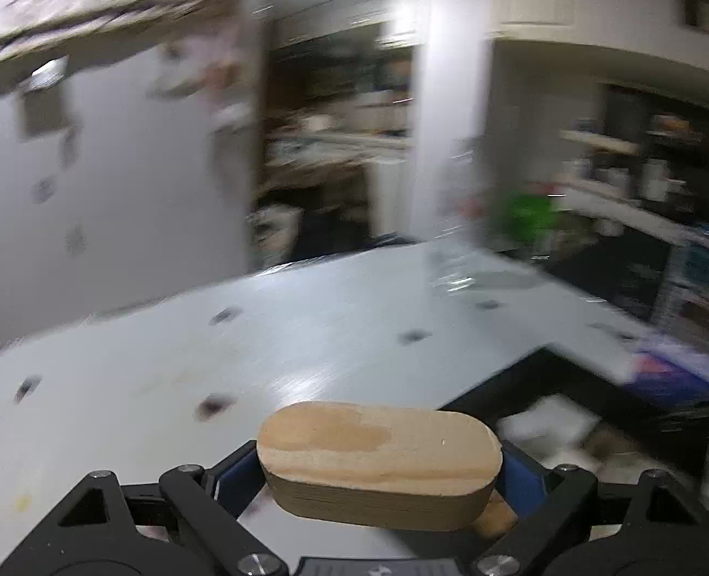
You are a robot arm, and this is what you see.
In camera coordinates, the point at column 546, row 63 has a depth of 64 inches.
In camera coordinates, the point at column 306, row 235 has a depth of 52 inches.
In camera coordinates, the point at column 352, row 163 has a depth of 53 inches.
In camera coordinates, the point at column 439, row 395 has a depth of 14 inches.
In camera coordinates, the point at column 519, row 497 has a depth of 4 inches.
In camera coordinates, the point at column 405, row 454 has a depth of 4 inches.
Between the point at column 405, row 454 and the point at column 439, row 395, the distance is 10 inches.
The point at column 493, row 349 appears at a camera distance of 17 inches.
